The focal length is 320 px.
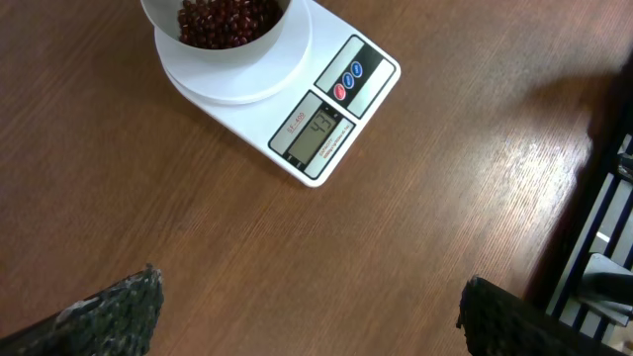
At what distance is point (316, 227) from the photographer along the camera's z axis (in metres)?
0.30

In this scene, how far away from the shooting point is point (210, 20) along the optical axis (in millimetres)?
286

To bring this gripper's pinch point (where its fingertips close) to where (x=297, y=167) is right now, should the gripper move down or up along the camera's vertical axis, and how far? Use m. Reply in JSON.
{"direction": "up", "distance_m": 0.044}

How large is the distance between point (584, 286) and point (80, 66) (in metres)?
0.52

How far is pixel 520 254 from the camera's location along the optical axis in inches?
12.13

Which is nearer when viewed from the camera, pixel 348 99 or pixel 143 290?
pixel 143 290

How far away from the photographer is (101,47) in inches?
12.80

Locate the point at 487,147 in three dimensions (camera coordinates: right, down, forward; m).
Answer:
(0.173, -0.032, 0.325)

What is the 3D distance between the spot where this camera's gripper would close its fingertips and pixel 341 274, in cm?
21.0

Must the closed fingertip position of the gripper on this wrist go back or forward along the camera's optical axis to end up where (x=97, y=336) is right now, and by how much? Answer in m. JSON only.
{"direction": "back", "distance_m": 0.027}

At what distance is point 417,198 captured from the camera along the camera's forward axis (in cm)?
31.2

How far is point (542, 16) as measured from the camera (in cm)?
35.4

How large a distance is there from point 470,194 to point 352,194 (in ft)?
0.38

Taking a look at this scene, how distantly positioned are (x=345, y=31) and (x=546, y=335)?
0.31 m

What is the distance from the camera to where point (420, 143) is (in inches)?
12.66

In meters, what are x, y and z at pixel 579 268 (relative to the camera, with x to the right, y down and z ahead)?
(0.240, 0.082, 0.290)

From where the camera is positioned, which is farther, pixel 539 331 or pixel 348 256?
pixel 348 256

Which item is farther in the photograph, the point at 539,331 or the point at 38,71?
the point at 38,71

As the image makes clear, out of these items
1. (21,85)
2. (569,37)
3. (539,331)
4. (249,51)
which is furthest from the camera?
(569,37)

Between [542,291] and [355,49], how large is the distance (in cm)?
29.1

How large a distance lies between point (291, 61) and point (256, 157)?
0.312 feet

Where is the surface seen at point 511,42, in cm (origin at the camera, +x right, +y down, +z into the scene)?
(21.2, -14.9, 34.6)

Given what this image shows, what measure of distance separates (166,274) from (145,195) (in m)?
0.08

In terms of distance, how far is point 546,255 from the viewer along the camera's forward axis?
0.31 meters

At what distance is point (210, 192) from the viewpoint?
0.998 feet

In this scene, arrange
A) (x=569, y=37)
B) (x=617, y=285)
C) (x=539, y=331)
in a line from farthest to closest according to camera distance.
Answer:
(x=569, y=37) → (x=617, y=285) → (x=539, y=331)

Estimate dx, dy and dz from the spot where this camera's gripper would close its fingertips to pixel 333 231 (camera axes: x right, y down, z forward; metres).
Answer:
(0.017, 0.016, 0.208)
